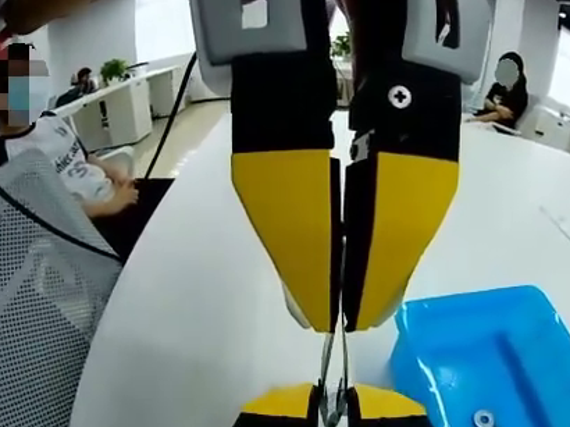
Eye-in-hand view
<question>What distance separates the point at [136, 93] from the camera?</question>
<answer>about 115.4 inches</answer>
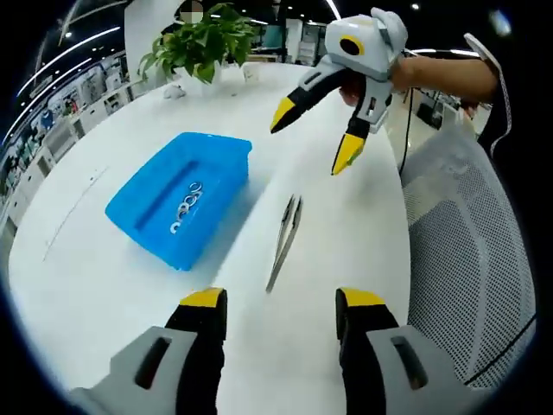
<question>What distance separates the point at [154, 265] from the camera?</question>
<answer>about 6.2 inches</answer>
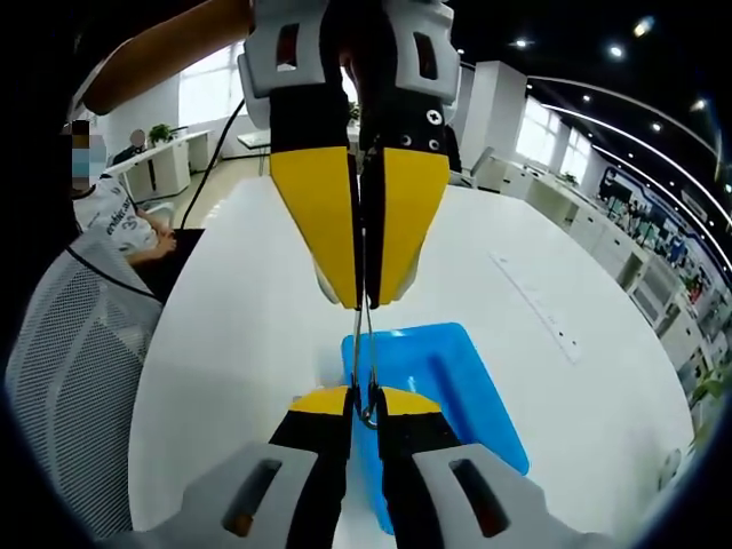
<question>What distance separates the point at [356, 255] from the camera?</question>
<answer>about 2.7 inches</answer>
